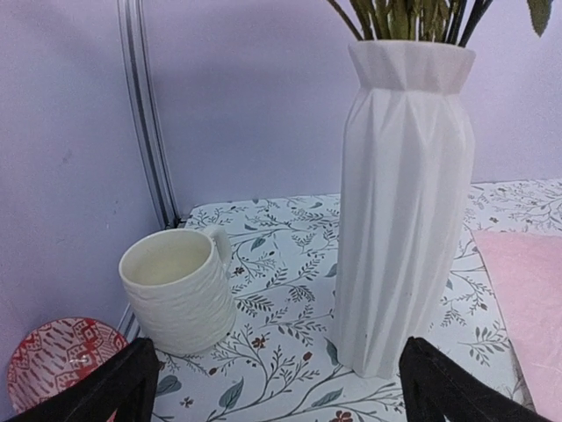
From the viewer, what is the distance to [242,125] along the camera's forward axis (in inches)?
18.43

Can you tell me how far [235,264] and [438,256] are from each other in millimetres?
267

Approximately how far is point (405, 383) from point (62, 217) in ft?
1.062

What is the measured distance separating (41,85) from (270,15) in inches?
12.90

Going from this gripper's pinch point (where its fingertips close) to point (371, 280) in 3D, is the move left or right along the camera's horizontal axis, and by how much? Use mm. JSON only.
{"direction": "right", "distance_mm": 55}

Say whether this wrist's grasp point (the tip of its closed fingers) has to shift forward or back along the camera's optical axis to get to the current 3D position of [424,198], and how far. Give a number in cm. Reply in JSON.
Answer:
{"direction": "forward", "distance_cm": 4.1}

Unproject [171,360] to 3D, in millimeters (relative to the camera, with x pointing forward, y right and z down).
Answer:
(243, -100, 143)

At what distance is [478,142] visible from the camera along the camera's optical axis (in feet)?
1.582

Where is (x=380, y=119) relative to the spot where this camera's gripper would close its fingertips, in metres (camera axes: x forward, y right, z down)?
(0.039, 0.048, -0.093)

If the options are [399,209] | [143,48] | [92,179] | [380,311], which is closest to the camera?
[399,209]

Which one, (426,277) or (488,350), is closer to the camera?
(426,277)

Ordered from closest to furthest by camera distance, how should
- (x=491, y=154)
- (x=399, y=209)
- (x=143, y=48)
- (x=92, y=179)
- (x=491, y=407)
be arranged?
(x=491, y=407) → (x=399, y=209) → (x=92, y=179) → (x=143, y=48) → (x=491, y=154)

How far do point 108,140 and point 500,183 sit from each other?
72.1 centimetres

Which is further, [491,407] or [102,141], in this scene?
[102,141]

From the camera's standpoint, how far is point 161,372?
23.0 cm

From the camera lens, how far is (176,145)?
480mm

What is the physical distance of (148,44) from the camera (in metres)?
0.399

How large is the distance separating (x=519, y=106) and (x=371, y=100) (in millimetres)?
557

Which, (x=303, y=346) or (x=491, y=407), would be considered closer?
(x=491, y=407)

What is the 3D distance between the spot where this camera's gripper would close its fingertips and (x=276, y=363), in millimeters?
167

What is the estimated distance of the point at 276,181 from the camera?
51.5 cm

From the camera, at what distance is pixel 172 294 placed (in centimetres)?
22.0

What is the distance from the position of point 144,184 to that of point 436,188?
444 mm

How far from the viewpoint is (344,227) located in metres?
0.176

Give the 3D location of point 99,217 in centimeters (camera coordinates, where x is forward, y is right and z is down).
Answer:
(32.8, -22.2, 1.3)

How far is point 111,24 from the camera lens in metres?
0.329

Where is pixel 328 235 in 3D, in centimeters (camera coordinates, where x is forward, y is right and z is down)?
(41.2, 7.1, 3.9)
